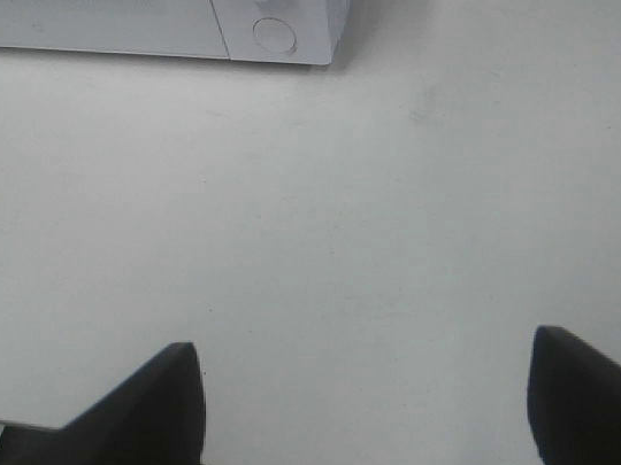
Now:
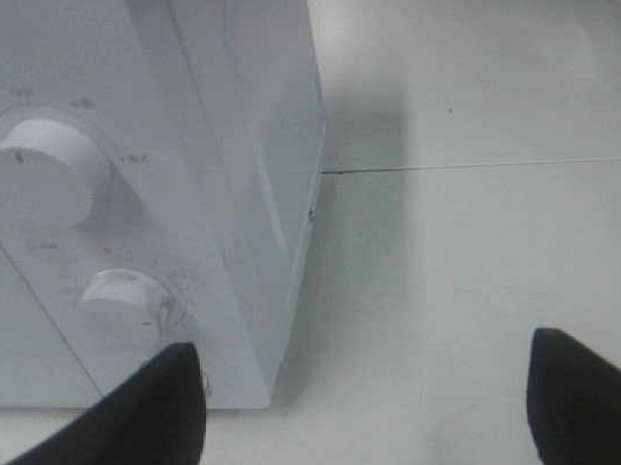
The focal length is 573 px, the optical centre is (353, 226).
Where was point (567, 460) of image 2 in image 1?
on the gripper
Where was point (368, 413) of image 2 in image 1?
[391, 76]
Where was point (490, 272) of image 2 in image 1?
[488, 0]
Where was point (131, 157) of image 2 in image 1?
out of view
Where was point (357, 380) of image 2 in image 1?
[386, 58]
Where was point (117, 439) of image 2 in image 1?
on the gripper
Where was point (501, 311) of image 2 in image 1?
[490, 25]
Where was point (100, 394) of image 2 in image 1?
on the gripper
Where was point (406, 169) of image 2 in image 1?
out of view
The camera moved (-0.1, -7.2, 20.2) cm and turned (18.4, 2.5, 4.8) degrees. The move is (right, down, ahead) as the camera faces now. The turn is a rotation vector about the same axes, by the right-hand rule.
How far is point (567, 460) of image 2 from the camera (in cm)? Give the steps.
In image 1: it moves with the camera, so can't triangulate
Estimated depth: about 10.2 cm
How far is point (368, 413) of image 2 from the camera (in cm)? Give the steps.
In image 1: (391, 76)
Lens distortion: small
Without the rotation = (391, 76) rotated by (-18.4, -2.5, -4.8) degrees = (360, 262)
Parallax in y = 262 - 413 = -151 px
Pixels from centre = 262 - 226 = 36 px
Depth = (focal length * move down - pixels from centre * move ahead) / parallax = (573 * (-7.2) - 36 * 20.2) / (-151) = (-4125.6 - 727.2) / (-151) = -4852.8 / (-151) = 32.1 cm
